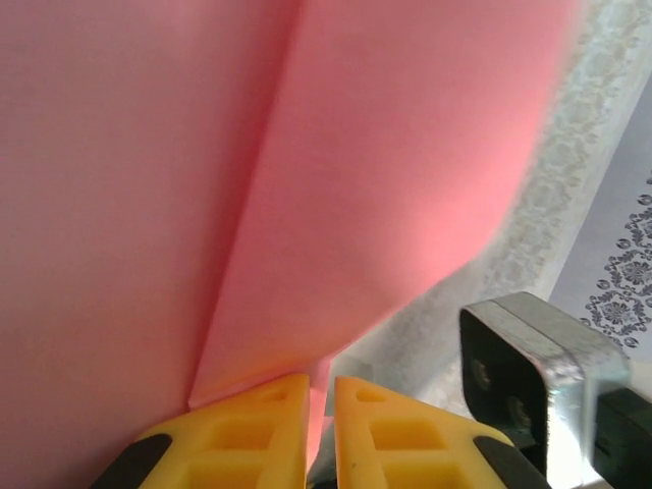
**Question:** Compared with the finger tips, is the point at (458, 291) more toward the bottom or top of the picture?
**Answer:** Top.

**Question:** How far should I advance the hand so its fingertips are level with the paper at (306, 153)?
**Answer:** 1.6 in.

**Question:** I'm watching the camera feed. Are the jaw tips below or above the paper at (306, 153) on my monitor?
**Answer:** Below.

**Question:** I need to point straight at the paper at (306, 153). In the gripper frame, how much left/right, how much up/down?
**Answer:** 0.2 in left; 1.9 in up.

